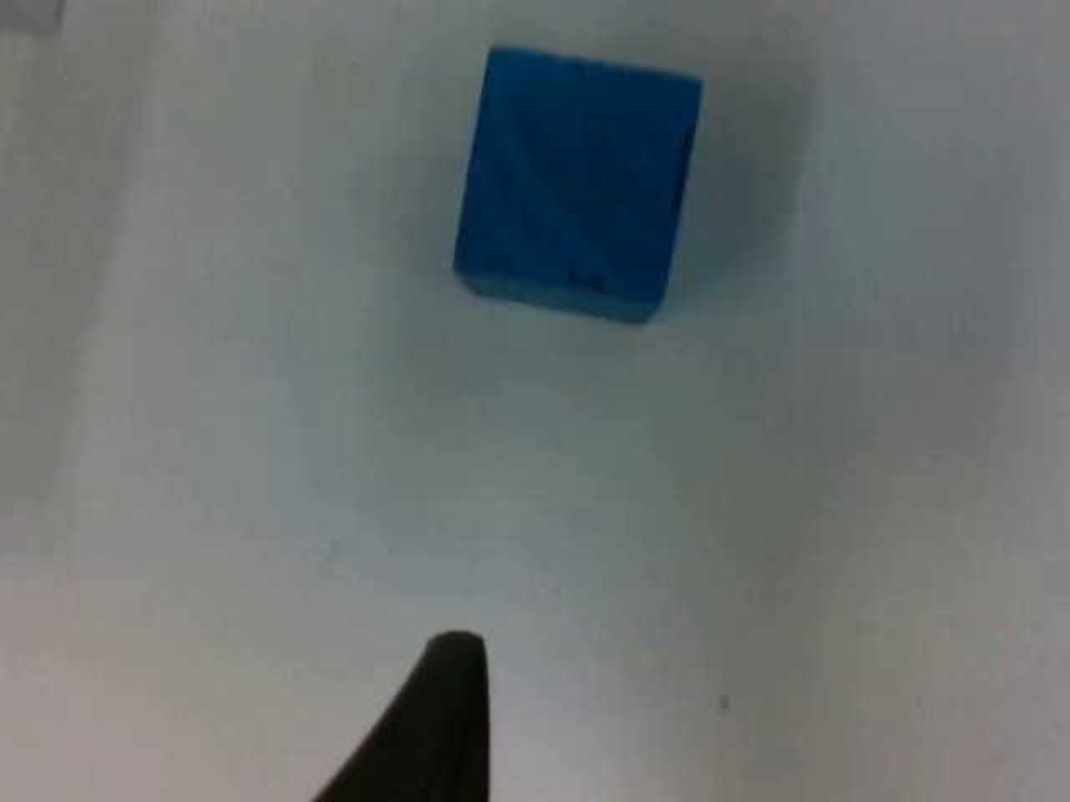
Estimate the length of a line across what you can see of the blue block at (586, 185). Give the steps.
Actual span ≈ 4.8 cm
Opposite edges: (467, 164), (681, 203)
Apparent span = sqrt((681 - 467)^2 + (203 - 164)^2) = 218 px
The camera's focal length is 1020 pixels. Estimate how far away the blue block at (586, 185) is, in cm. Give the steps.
Distance = focal length * actual span / apparent span = 1020 * 4.8 / 218 = 22.5 cm
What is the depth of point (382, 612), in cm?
27.8
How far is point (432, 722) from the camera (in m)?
0.093
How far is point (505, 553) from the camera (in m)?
0.278
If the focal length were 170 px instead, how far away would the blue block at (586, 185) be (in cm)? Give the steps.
Distance = focal length * actual span / apparent span = 170 * 4.8 / 218 = 3.7 cm
